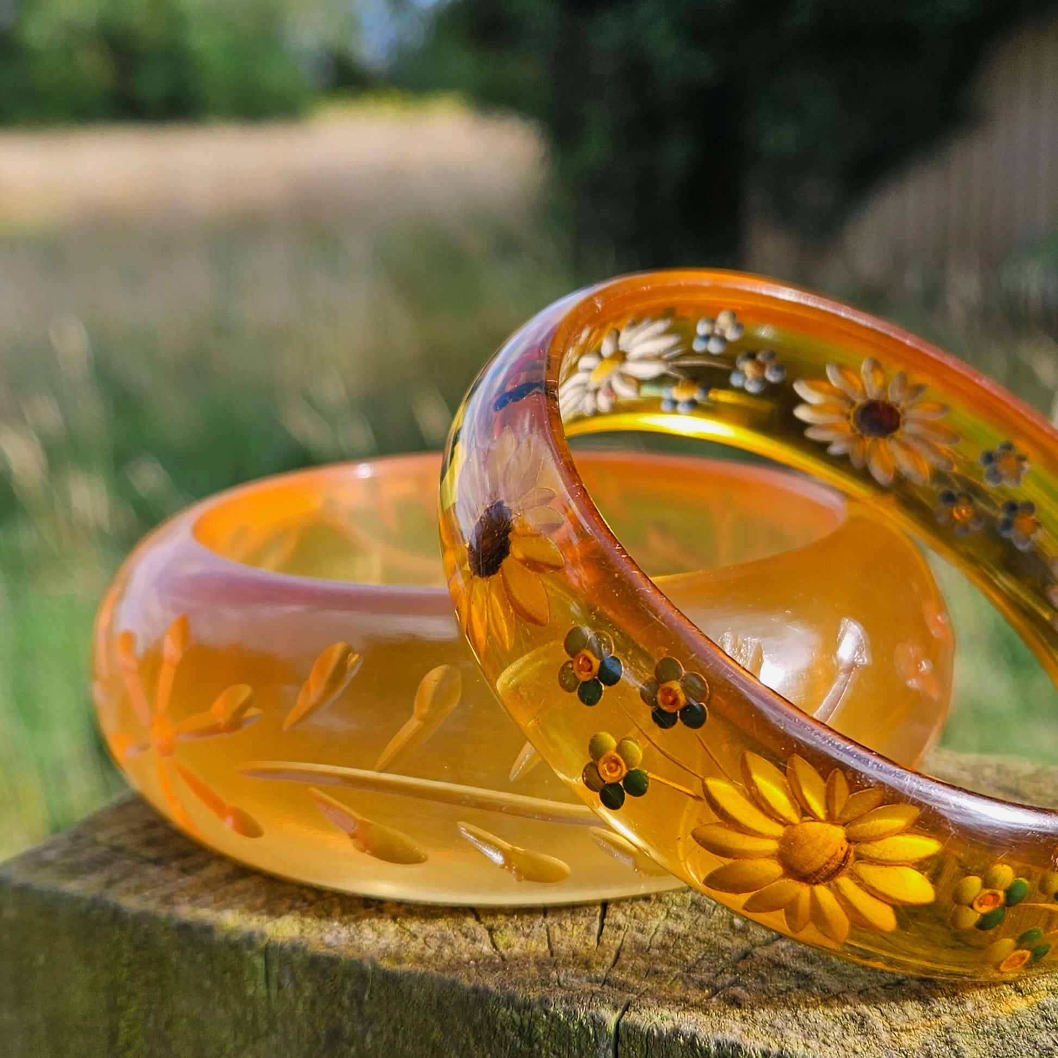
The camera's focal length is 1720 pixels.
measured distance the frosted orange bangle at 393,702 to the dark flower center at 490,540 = 2.0 cm
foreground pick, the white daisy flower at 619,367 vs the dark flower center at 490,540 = the dark flower center
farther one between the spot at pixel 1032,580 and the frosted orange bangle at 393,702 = the spot at pixel 1032,580
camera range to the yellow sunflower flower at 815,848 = 14.4 cm
